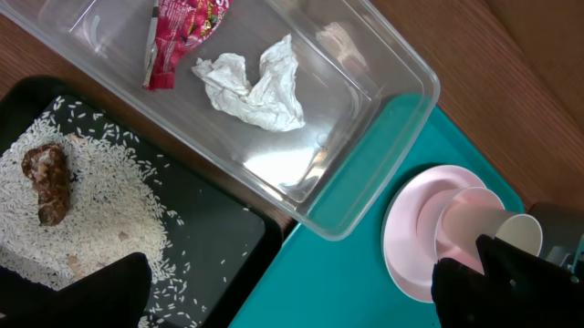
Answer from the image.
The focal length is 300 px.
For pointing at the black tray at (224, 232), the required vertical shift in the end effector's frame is down.
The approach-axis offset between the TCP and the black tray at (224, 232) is 8 in.
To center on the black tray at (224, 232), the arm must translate left.
